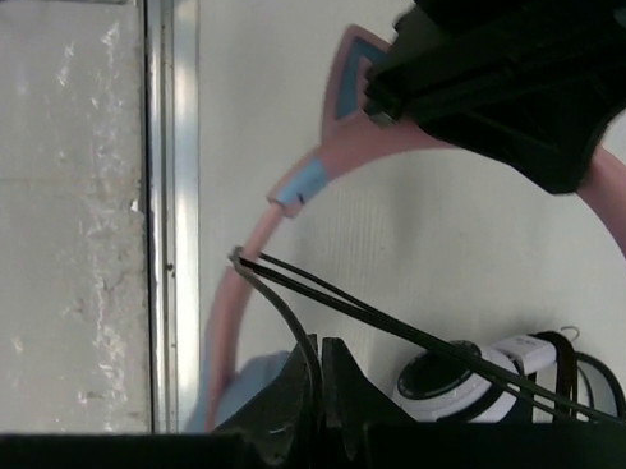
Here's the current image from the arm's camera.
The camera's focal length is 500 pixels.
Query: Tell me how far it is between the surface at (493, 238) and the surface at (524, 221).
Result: 2.9cm
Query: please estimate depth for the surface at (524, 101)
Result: 15.5cm
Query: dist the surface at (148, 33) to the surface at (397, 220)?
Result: 23.0cm
